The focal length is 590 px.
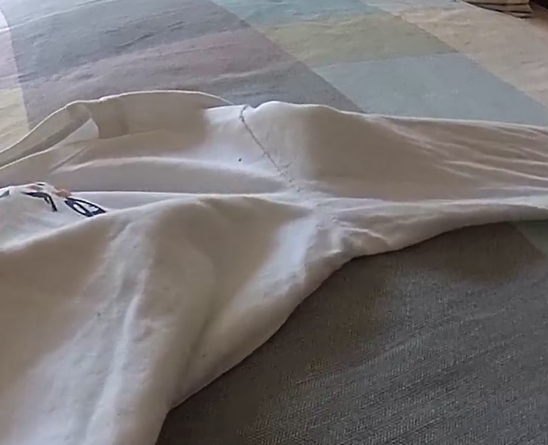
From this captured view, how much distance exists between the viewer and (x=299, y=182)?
346mm

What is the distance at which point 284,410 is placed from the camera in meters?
0.224

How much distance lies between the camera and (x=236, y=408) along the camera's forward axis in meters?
0.225

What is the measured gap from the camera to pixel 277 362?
0.799ft

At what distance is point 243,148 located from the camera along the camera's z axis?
37.5 centimetres

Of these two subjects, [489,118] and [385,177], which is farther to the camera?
[489,118]

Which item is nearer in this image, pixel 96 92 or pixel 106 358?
pixel 106 358

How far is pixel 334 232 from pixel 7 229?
161 mm

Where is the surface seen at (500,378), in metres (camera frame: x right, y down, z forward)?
(0.098, 0.064, 0.236)

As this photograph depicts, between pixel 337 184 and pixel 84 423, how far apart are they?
0.213m

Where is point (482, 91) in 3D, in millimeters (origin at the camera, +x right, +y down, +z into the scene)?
(176, -119, 481)

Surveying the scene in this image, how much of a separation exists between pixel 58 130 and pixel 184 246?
20.0 cm

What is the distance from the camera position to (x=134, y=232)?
241mm

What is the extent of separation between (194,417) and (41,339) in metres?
0.068

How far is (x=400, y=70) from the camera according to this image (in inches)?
19.93

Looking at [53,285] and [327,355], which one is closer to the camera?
[53,285]

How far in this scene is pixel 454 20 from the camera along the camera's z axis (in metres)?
0.648

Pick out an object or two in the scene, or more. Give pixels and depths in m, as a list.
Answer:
- patchwork bedspread (496, 378): 0.236 m
- white sweatshirt (107, 267): 0.224 m
